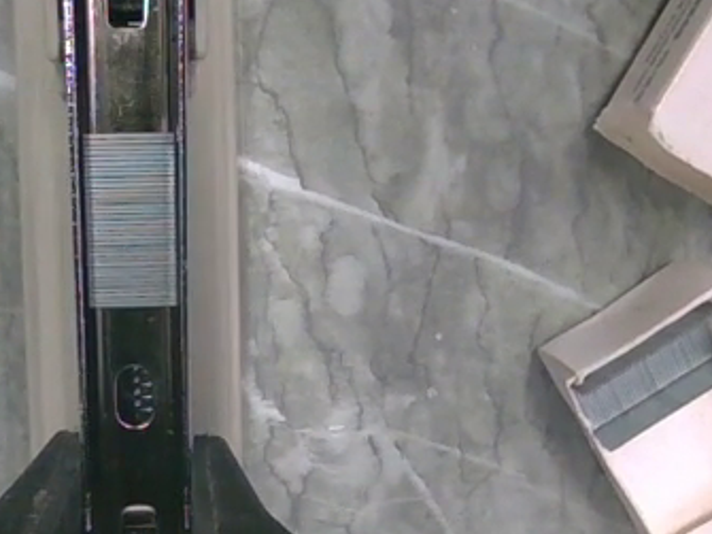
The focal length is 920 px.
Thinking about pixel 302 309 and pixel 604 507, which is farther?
pixel 604 507

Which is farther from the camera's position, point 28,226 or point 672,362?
point 672,362

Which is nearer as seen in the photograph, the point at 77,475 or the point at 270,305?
the point at 77,475

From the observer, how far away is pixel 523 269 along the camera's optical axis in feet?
0.56

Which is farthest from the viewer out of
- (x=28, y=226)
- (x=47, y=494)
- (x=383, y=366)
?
(x=383, y=366)

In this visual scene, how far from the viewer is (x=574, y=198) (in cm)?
17.0

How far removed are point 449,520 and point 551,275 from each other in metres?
0.05

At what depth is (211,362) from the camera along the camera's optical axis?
15.6 centimetres

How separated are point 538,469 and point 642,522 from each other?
0.064ft

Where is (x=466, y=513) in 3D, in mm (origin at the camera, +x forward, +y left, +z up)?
(176, -20, -46)

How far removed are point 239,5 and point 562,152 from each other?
0.06 metres

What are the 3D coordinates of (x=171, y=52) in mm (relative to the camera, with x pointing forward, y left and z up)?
(123, 25, 29)

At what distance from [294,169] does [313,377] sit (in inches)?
1.43

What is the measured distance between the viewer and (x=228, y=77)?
0.15 m

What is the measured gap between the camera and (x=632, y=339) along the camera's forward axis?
161mm

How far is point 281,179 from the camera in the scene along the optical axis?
0.15m

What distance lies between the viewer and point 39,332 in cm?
14.8

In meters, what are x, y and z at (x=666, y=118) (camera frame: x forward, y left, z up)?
(0.151, -0.045, 0.022)

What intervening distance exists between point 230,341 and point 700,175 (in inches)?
3.10

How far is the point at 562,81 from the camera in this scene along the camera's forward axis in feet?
0.54

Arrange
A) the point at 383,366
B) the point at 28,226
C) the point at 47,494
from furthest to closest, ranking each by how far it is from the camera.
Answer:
the point at 383,366 → the point at 28,226 → the point at 47,494

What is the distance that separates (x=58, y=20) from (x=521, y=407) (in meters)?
0.10

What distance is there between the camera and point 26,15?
0.459ft
